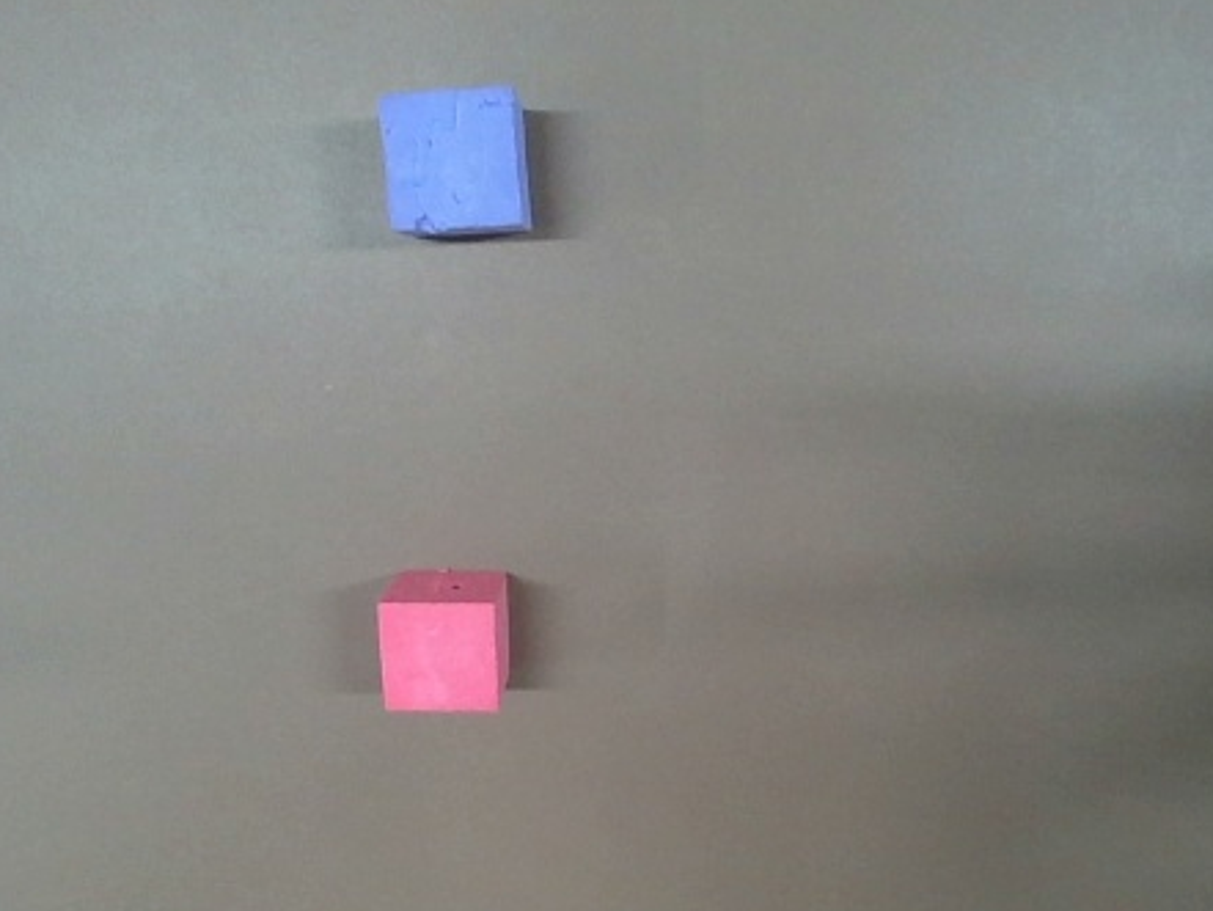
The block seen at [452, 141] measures 6.2 centimetres across.
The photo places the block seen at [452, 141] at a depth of 47.7 centimetres.
